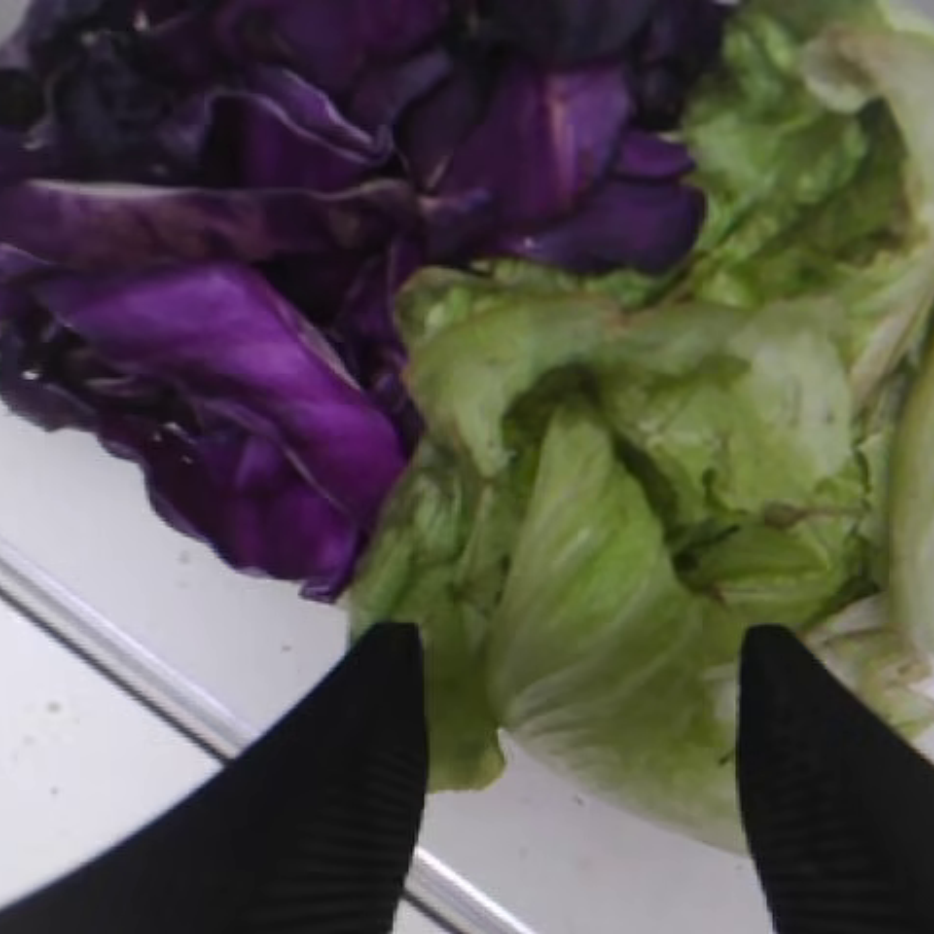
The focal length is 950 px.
The picture puts the pale-green lettuce at pixel 617,586 at a depth of 11.9 centimeters.
The in-plane displacement between the gripper axis and the pale-green lettuce at pixel 617,586 amounts to 0.4 centimeters to the right and 1.3 centimeters up.
